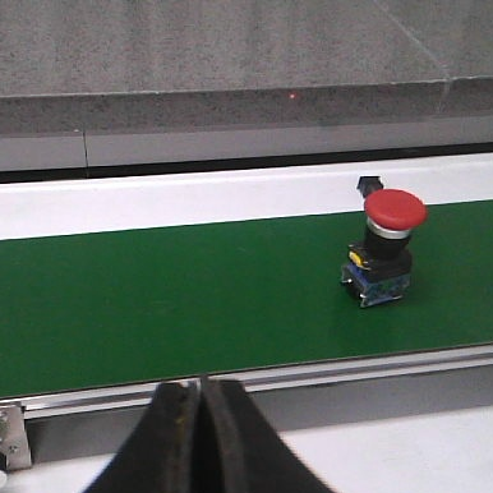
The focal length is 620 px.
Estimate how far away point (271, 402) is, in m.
0.453
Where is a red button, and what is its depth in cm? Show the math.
Position in the image: (394, 210)
Edges: (365, 209), (425, 209)
Apparent span = 425 − 365 = 60 px
Actual span ≈ 3.6 cm
Distance = focal length × actual span ÷ apparent span = 620 × 3.6 ÷ 60 = 37.2 cm
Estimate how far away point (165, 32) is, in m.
0.699
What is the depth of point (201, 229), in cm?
48.8
